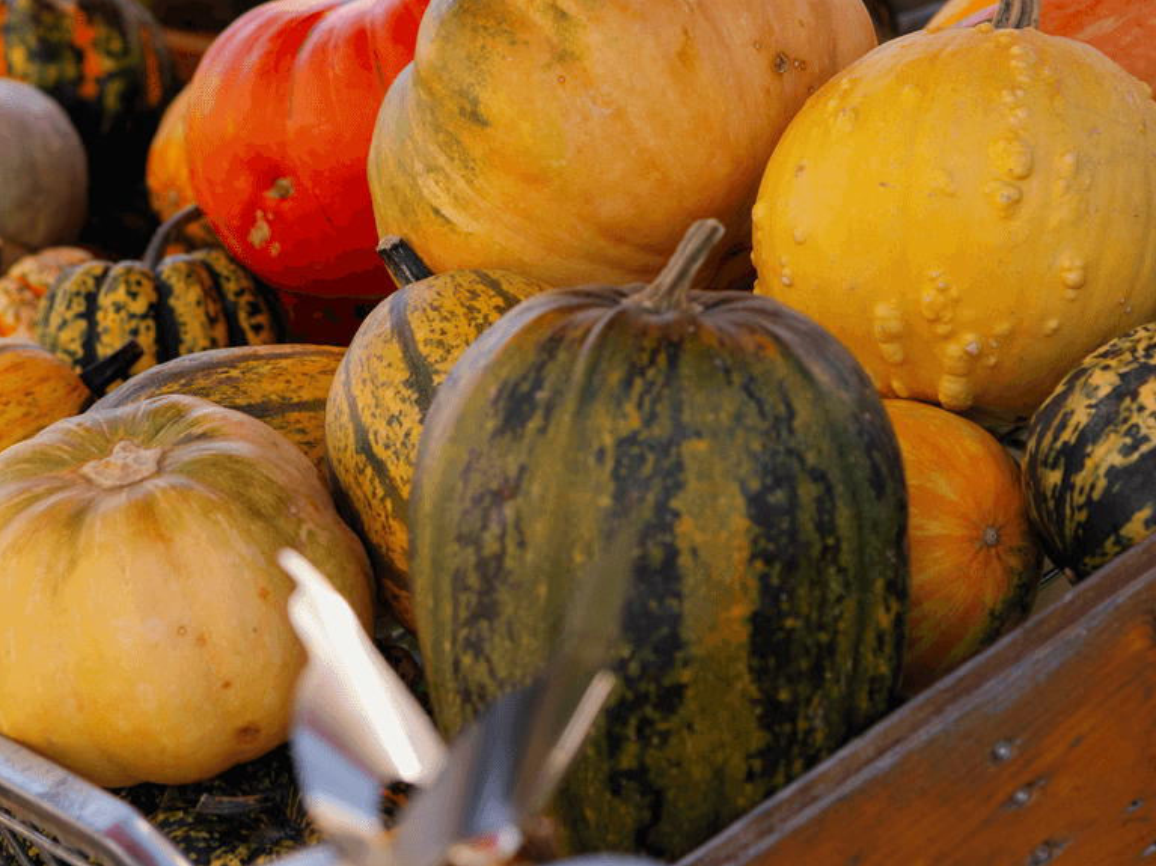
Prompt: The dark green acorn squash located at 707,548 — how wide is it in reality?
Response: 7.4 inches

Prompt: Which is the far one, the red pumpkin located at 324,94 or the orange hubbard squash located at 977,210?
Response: the red pumpkin

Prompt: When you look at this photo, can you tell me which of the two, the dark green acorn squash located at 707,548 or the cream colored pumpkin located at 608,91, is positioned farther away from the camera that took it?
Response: the cream colored pumpkin

